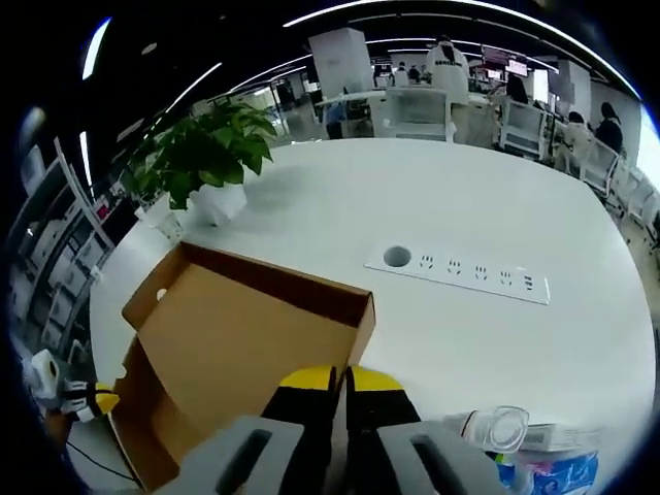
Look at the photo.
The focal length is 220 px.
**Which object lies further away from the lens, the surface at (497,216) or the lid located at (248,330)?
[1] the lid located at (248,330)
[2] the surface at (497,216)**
2

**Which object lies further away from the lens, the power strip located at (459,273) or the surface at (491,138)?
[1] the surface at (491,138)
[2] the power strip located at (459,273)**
1

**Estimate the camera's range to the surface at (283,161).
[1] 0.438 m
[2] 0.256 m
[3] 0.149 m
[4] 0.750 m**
4

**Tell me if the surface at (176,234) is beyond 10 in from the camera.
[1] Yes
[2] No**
1

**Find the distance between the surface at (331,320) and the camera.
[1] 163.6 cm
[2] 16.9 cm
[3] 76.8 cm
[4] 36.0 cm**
2

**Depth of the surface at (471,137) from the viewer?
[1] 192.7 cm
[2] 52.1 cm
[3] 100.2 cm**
1

